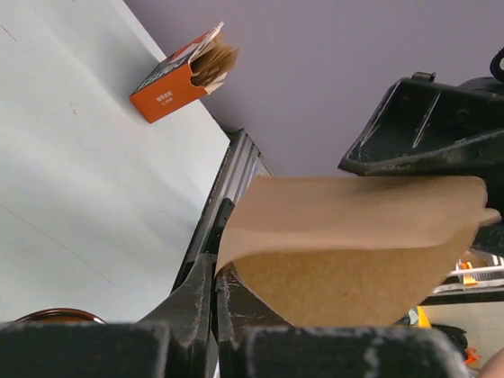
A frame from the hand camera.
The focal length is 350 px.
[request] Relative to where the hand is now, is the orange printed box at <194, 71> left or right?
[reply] From what I can see, left.
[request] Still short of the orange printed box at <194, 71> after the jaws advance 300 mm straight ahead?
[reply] yes
